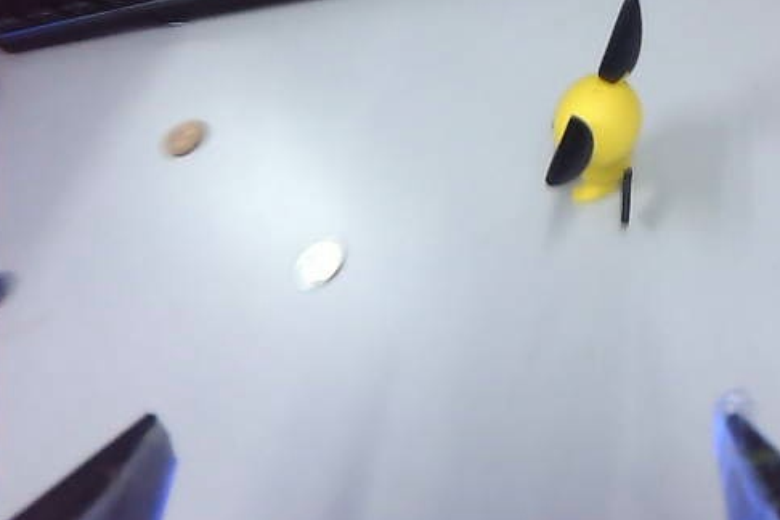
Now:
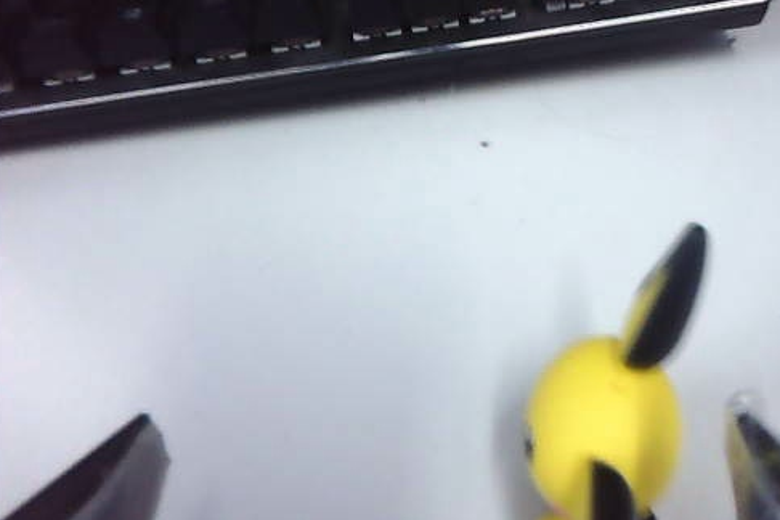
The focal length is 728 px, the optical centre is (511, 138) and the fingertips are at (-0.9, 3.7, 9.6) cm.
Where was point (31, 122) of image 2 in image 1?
out of view
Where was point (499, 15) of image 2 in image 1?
out of view
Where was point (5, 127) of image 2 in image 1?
out of view
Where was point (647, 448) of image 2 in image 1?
[611, 120]
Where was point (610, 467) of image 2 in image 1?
[580, 119]
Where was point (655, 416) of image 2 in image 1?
[620, 106]
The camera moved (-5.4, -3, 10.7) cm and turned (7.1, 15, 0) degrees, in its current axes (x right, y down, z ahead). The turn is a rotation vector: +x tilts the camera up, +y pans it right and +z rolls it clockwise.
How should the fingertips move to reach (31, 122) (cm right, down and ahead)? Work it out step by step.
Match in image 1: out of view, so can't triangulate
Depth by eye ≈ 23.3 cm
Right of the camera = (x − centre x) × depth / focal length = (31 − 511) × 23.3 / 728 = -15.4 cm
Down from the camera = (y − centre y) × depth / focal length = (122 − 138) × 23.3 / 728 = -0.5 cm
Offset = (right, down, depth) − fingertips = (-15.4, -0.5, 23.3) − (-0.9, 3.7, 9.6) = (-14.5, -4.2, 13.7) cm
Between the fingers? no
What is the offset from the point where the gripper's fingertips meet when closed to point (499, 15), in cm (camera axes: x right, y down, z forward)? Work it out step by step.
Match in image 1: out of view, so can't triangulate
Depth by eye ≈ 24.0 cm
Right of the camera = (x − centre x) × depth / focal length = (499 − 511) × 24.0 / 728 = -0.4 cm
Down from the camera = (y − centre y) × depth / focal length = (15 − 138) × 24.0 / 728 = -4.1 cm
Offset = (right, down, depth) − fingertips = (-0.4, -4.1, 24.0) − (-0.9, 3.7, 9.6) = (0.5, -7.8, 14.4) cm
Between the fingers? no
